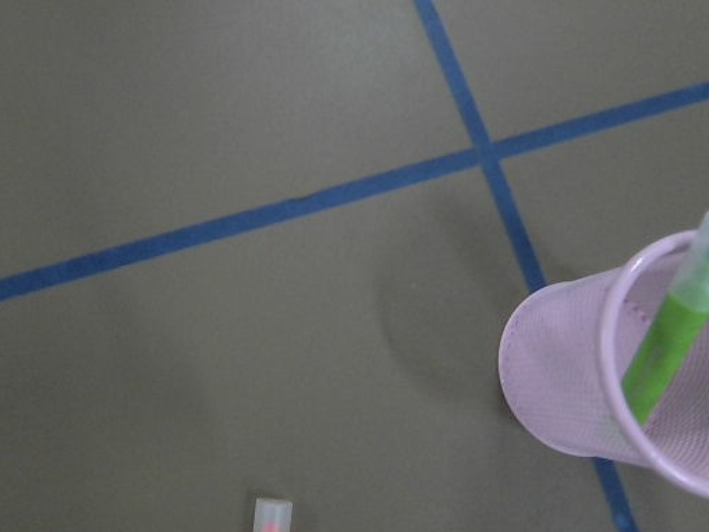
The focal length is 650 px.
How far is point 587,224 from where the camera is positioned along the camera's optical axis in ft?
1.085

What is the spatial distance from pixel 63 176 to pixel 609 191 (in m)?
0.268

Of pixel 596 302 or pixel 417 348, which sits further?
pixel 417 348

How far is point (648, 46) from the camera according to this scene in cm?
35.5

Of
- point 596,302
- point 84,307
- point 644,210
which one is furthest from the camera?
point 644,210

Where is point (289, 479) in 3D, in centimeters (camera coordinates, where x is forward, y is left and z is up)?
(28.7, 2.9, -9.5)

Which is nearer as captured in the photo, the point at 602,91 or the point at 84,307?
the point at 84,307

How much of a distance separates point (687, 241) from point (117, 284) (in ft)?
0.753

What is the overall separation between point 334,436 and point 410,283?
0.079 metres

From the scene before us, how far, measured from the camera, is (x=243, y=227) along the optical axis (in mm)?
303

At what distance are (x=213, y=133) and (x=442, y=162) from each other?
0.372 ft

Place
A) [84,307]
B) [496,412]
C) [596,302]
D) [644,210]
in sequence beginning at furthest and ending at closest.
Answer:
1. [644,210]
2. [496,412]
3. [84,307]
4. [596,302]

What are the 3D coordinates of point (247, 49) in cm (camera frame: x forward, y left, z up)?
(31.9, 5.3, 10.8)

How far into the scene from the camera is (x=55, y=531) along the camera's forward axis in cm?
26.8

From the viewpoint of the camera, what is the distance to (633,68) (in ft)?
1.152

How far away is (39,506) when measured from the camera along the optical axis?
0.268 meters

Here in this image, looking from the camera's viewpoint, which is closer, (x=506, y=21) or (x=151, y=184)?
(x=151, y=184)

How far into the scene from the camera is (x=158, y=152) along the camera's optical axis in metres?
0.303

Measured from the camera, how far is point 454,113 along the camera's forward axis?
33.0cm

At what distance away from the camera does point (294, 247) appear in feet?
1.001

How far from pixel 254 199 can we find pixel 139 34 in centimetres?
10.1

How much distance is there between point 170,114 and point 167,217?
0.051 metres

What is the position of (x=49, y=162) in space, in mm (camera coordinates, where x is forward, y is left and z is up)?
(294, 142, 48)
